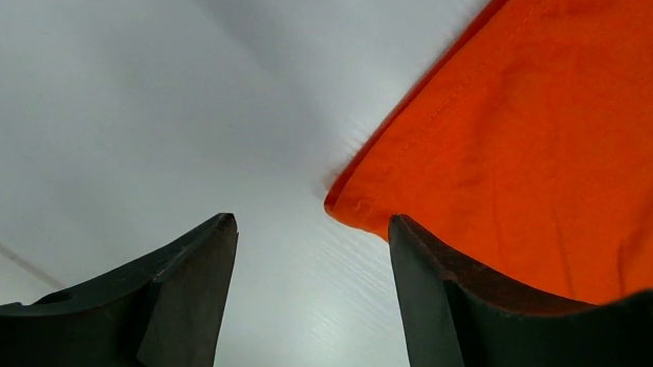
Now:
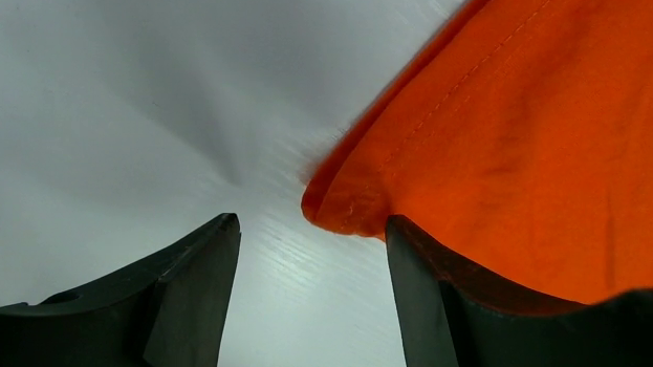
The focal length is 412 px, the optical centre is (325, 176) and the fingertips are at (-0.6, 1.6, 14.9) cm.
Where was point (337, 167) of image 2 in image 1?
[350, 174]
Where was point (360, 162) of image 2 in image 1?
[365, 170]
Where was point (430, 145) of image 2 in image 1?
[415, 161]
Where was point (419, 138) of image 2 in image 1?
[407, 156]
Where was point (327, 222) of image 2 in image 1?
[341, 214]
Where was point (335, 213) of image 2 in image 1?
[347, 207]
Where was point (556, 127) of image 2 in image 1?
[503, 151]
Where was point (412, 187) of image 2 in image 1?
[404, 192]
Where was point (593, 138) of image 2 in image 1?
[532, 161]
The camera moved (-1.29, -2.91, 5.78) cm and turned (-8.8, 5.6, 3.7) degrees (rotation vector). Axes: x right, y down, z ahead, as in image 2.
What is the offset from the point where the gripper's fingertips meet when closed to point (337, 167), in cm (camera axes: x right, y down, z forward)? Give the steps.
Same point in image 1: (350, 174)
Lens distortion: small
Without the rotation = (350, 174) rotated by (8.8, -5.6, -3.7) degrees = (307, 110)
Parallax in y = 110 − 167 = -57 px
Pixels from centre = 110 − 176 = -66 px
Depth = (focal length × move down − pixels from centre × move ahead) ÷ parallax = (412 × (-2.91) − (-66) × 5.78) ÷ (-57) = (-1198.92 − (-381.48)) ÷ (-57) = -817.44 ÷ (-57) = 14.3 cm
Right of the camera = (x − centre x) × depth ÷ focal length = (337 − 325) × 14.3 ÷ 412 = 0.4 cm
Down from the camera = (y − centre y) × depth ÷ focal length = (167 − 176) × 14.3 ÷ 412 = -0.3 cm
From the fingertips = (right, down, depth) − fingertips = (0.4, -0.3, 14.3) − (-0.6, 1.6, 14.9) = (1.0, -1.9, -0.6) cm
Would the fingertips close on that exact spot? maybe
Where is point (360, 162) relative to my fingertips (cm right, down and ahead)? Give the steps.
Same point in image 1: (365, 170)
Lens distortion: small
Without the rotation = (365, 170) rotated by (8.8, -5.6, -3.7) degrees = (322, 105)
Parallax in y = 105 − 162 = -57 px
Pixels from centre = 105 − 176 = -71 px
Depth = (focal length × move down − pixels from centre × move ahead) ÷ parallax = (412 × (-2.91) − (-71) × 5.78) ÷ (-57) = (-1198.92 − (-410.38)) ÷ (-57) = -788.54 ÷ (-57) = 13.8 cm
Right of the camera = (x − centre x) × depth ÷ focal length = (360 − 325) × 13.8 ÷ 412 = 1.2 cm
Down from the camera = (y − centre y) × depth ÷ focal length = (162 − 176) × 13.8 ÷ 412 = -0.5 cm
From the fingertips = (right, down, depth) − fingertips = (1.2, -0.5, 13.8) − (-0.6, 1.6, 14.9) = (1.8, -2.1, -1.1) cm
Would the fingertips close on that exact spot? no
